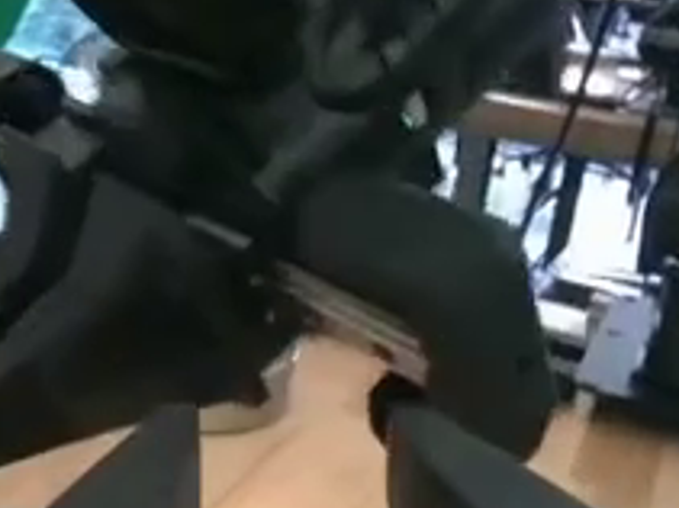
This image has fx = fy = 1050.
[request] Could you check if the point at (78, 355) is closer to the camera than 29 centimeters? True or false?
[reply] true
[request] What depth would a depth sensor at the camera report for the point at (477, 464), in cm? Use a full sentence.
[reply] In camera coordinates, the point at (477, 464) has a depth of 9.2 centimeters.
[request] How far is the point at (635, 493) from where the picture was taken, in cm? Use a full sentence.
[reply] The point at (635, 493) has a depth from the camera of 57.0 centimeters.
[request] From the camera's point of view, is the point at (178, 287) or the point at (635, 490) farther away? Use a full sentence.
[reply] Between the point at (635, 490) and the point at (178, 287), the greater distance from the camera belongs to the point at (635, 490).
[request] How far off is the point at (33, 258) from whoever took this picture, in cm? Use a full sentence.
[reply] The distance between the camera and the point at (33, 258) comes out to 23.0 centimeters.
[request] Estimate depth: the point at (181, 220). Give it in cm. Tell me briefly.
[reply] The point at (181, 220) is at a depth of 21.4 centimeters.
